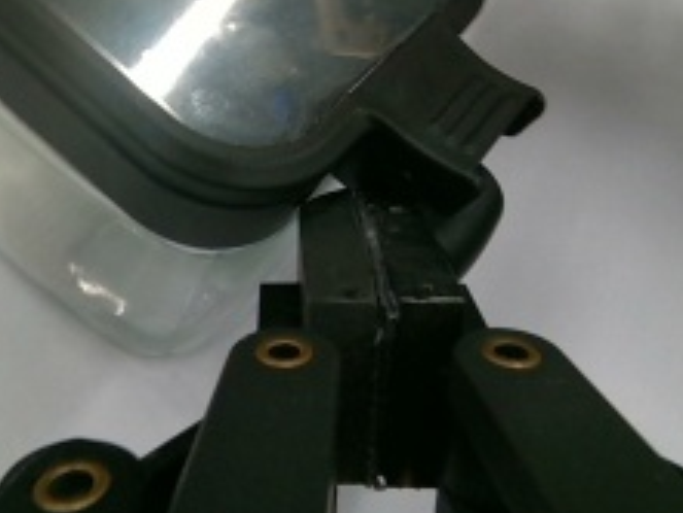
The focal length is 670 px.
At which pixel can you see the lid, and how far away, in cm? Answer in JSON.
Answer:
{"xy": [193, 7], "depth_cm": 9.0}

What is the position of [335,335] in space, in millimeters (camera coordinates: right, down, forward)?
(-1, 9, 81)

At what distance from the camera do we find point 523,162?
0.220 m

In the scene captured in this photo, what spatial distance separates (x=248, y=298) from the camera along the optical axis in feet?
0.547

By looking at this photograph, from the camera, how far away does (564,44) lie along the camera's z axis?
0.817 feet

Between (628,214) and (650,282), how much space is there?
0.024m

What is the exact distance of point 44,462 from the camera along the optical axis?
0.197 feet

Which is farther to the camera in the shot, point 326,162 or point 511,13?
point 511,13

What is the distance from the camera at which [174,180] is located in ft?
0.284

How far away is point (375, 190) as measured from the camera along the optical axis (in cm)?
9.9

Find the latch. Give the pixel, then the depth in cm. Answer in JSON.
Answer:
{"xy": [452, 122], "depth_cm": 9.0}

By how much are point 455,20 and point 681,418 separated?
157 millimetres

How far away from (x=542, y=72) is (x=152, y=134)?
188mm

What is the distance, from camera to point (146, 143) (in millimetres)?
84

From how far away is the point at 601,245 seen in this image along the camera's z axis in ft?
0.716

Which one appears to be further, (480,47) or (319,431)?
(480,47)

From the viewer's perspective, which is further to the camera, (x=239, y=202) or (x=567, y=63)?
(x=567, y=63)

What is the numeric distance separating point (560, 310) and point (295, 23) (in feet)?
0.451

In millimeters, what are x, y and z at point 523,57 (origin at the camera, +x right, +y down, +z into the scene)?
(63, -70, 239)
